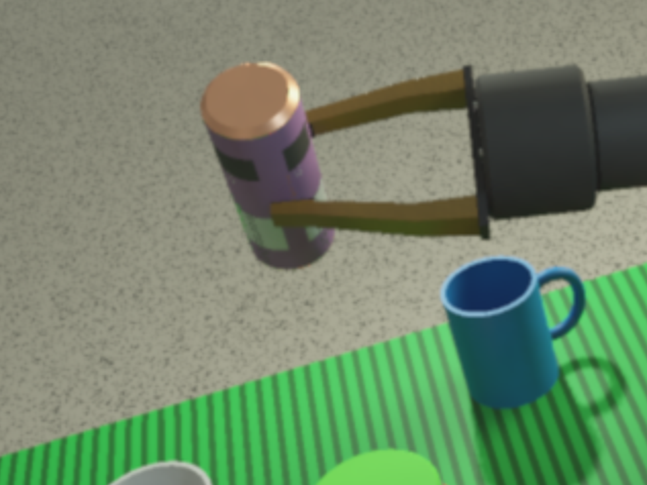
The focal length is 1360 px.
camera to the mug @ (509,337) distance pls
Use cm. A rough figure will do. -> around 95cm
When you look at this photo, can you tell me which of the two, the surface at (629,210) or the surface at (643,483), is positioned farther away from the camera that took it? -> the surface at (629,210)
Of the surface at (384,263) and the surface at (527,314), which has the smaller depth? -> the surface at (527,314)
